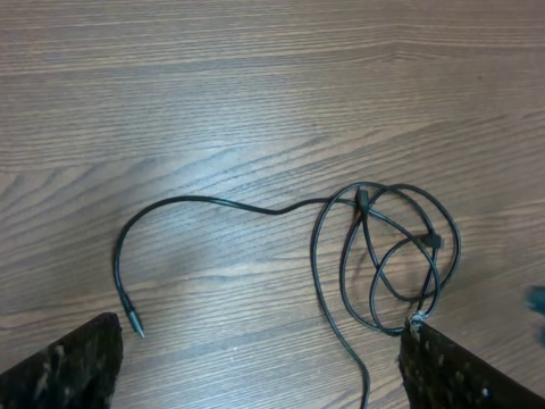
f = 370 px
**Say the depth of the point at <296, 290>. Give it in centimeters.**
The camera is 39.5 cm from the point at <296, 290>.

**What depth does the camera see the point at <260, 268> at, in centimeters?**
Approximately 38.5 cm.

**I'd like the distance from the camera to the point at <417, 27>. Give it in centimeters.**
45.2 cm from the camera.

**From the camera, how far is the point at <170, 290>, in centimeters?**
Its depth is about 35.9 cm.

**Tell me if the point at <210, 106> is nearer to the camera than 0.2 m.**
No.

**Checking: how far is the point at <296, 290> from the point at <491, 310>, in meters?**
Approximately 0.264 m.

